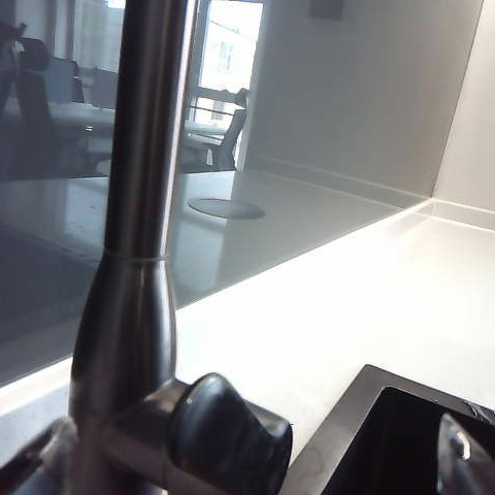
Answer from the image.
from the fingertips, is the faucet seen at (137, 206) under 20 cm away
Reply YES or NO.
YES.
